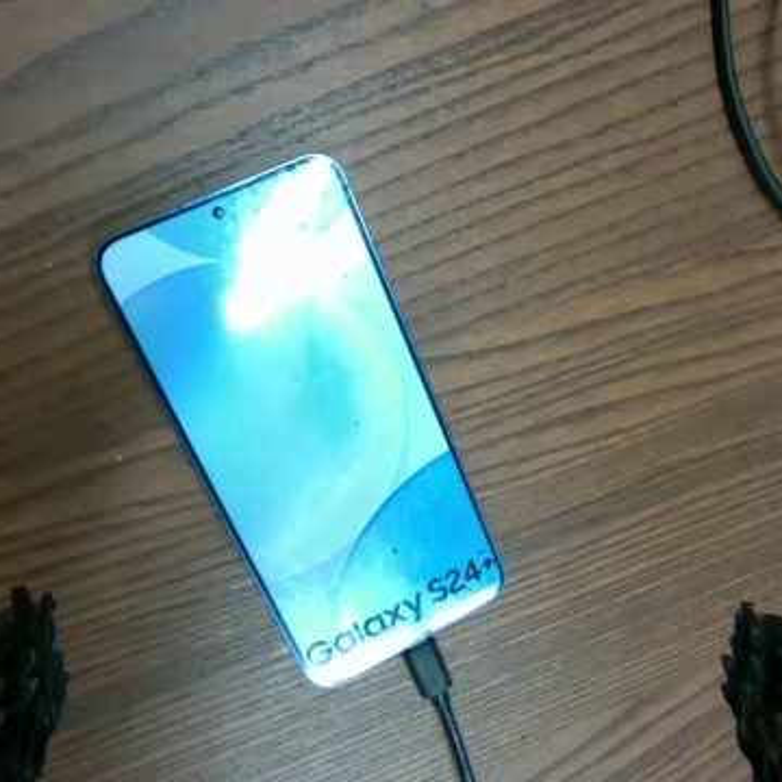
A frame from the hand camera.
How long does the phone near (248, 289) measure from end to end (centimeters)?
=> 16 centimetres end to end.
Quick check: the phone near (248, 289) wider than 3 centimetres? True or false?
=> True.
